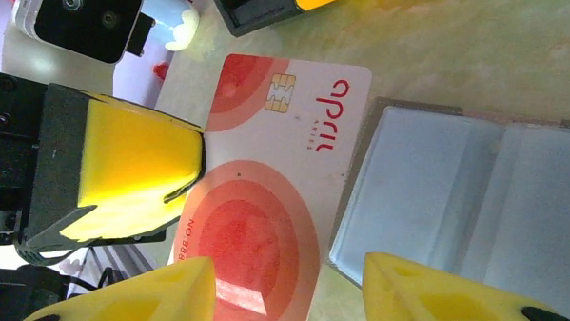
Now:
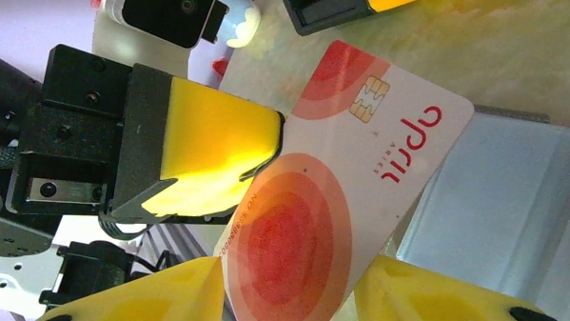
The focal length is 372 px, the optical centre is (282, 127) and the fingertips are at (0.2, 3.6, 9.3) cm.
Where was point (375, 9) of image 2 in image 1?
[303, 7]
